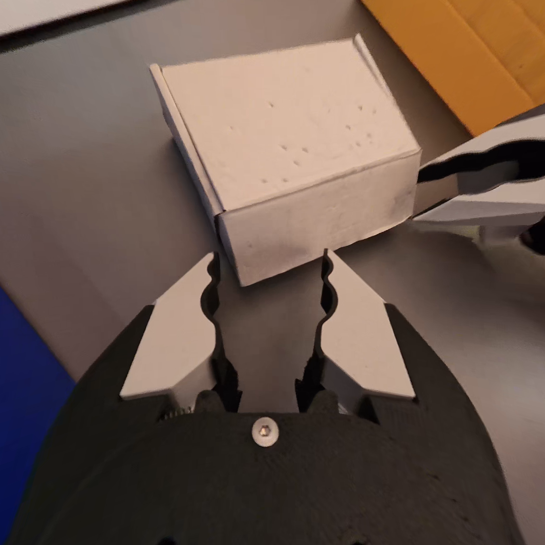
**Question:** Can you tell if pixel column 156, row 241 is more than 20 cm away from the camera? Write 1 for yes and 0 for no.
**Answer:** 0

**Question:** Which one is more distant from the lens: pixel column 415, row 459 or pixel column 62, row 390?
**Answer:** Pixel column 62, row 390 is the more distant one.

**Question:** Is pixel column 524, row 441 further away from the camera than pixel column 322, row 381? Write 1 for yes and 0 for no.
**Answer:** 1

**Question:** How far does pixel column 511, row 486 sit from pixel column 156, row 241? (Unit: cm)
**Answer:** Close to 33.7 cm.

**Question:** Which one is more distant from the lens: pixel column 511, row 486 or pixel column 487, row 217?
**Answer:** Farther: pixel column 511, row 486

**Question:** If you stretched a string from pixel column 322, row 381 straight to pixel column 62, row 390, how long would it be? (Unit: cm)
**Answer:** Around 16.0 cm.

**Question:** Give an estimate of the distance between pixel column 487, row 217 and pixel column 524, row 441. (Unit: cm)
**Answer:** ~19.7 cm

